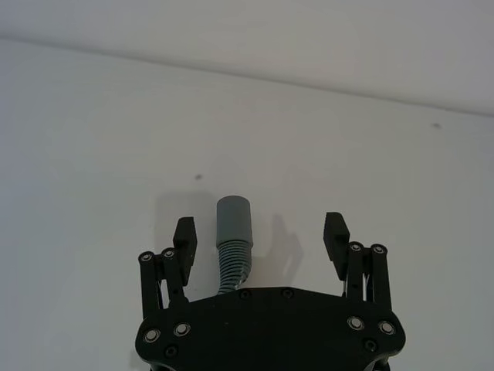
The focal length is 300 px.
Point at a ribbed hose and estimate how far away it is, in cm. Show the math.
Location: (235, 260)
Opposite edges: (220, 267), (250, 267)
Size in the image = 250 - 220 = 30 px
Physical size ≈ 2.1 cm
Distance = focal length * physical size / size in the image = 300 * 2.1 / 30 = 21.0 cm
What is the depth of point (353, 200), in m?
0.275
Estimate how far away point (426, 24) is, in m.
0.267
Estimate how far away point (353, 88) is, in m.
0.344
